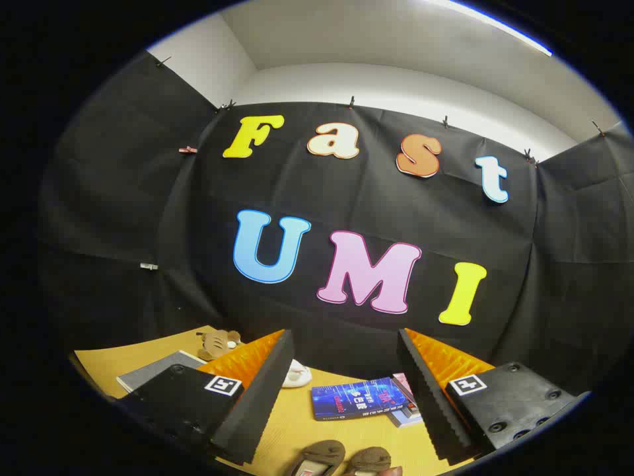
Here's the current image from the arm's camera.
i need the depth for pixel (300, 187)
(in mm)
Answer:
It's about 933 mm away.
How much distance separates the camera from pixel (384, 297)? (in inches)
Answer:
Close to 31.0 in.
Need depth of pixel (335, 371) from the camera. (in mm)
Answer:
That's 787 mm.
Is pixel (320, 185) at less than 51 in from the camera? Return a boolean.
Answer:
True
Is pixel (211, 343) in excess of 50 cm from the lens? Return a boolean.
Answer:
True
